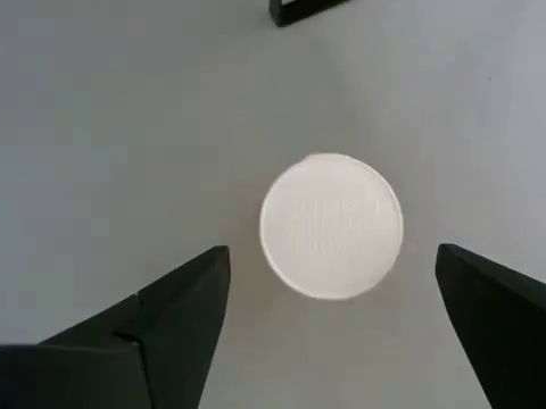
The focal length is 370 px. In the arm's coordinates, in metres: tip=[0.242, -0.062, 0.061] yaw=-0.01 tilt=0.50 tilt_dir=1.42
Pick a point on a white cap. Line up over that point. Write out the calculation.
White cap: at (330, 228)
Going straight down, the gripper lands at: (343, 264)
Offset right in the image ~ -0.005 m
Offset up in the image ~ 0.010 m
Image right, in the arm's axes = (cos(yaw), sin(yaw)) = (cos(-0.01), sin(-0.01)) = (1.000, -0.010)
Image up, in the arm's axes = (-sin(yaw), cos(yaw)) = (0.010, 1.000)
Move = offset right * image right + offset up * image up = -0.005 * (1.000, -0.010) + 0.010 * (0.010, 1.000) = (-0.005, 0.010) m
Goal = tip + move = (0.242, -0.062) + (-0.005, 0.010) = (0.237, -0.052) m
Distance to move = sqrt((-0.005)**2 + 0.010**2) = 0.011 m
Lined up before the move (within 0.02 m)? 0.011 < 0.02, so yes
